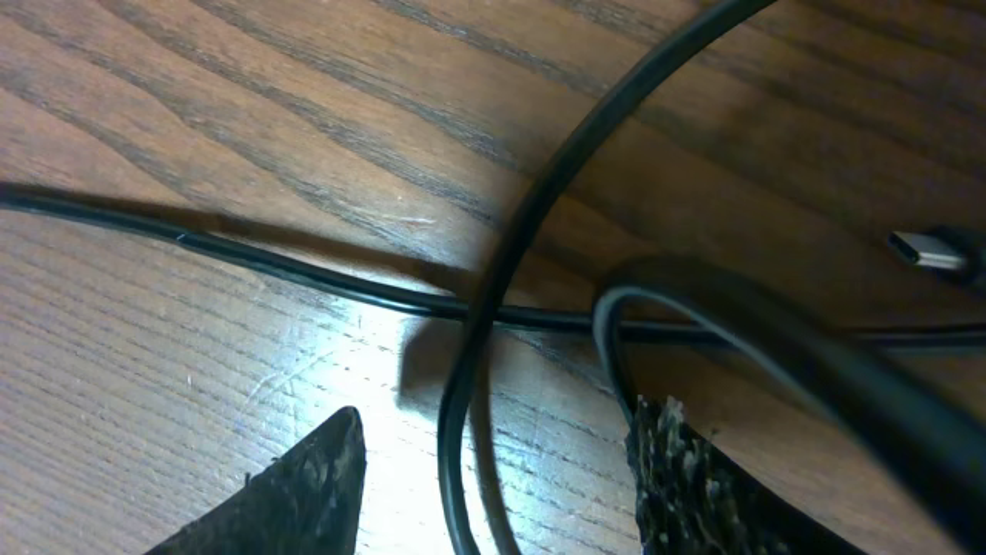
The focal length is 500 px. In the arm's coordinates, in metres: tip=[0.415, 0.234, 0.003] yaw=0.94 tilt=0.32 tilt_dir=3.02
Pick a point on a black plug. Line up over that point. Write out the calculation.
Black plug: at (946, 248)
Spot straight below the gripper: (496, 431)
Offset right in the image ≈ 0.077 m
Offset up in the image ≈ 0.040 m
Image right, in the arm's axes = (cos(yaw), sin(yaw)) = (cos(0.94), sin(0.94)) = (0.590, 0.808)
Image up, in the arm's axes = (-sin(yaw), cos(yaw)) = (-0.808, 0.590)
Move = offset right × image right + offset up × image up = 0.077 × (0.590, 0.808) + 0.040 × (-0.808, 0.590) = (0.013, 0.086) m
Target = tip + move = (0.415, 0.234) + (0.013, 0.086) = (0.428, 0.320) m
Length of the move = √(0.013² + 0.086²) = 0.087 m
Lined up already (within 0.02 m)? 0.087 ≥ 0.02, so no
